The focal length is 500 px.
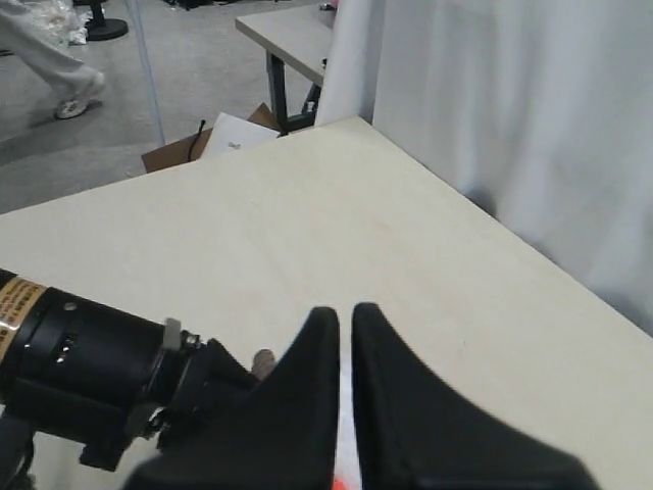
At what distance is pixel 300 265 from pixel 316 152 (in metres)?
0.235

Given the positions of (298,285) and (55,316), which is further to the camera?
(298,285)

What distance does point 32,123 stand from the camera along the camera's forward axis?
7.405 feet

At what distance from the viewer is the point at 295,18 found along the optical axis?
119.1 cm

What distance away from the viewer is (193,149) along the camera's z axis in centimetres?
138.6

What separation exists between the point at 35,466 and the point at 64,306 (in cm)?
21.7

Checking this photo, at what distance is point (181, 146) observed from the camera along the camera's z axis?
1413mm

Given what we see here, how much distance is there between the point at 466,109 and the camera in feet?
1.930

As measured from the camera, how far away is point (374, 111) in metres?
0.763

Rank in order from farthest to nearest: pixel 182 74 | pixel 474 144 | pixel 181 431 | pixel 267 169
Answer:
pixel 182 74 → pixel 267 169 → pixel 474 144 → pixel 181 431

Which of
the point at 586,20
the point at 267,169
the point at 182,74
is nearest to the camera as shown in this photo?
the point at 586,20

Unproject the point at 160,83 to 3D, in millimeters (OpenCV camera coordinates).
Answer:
(-846, -727, 2599)

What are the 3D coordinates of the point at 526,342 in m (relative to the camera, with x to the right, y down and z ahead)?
(0.183, 0.107, 0.461)

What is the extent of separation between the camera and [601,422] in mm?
401

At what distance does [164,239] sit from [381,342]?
510mm

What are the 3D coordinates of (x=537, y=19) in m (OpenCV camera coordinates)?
(0.196, -0.190, 0.470)

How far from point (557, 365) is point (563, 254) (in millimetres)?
139

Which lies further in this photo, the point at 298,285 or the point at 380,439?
the point at 298,285

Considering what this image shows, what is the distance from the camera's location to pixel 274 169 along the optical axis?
0.682 metres

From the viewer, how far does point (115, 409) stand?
0.228 m

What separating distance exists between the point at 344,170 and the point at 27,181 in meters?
1.676

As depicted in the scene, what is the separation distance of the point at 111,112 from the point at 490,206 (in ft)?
7.050
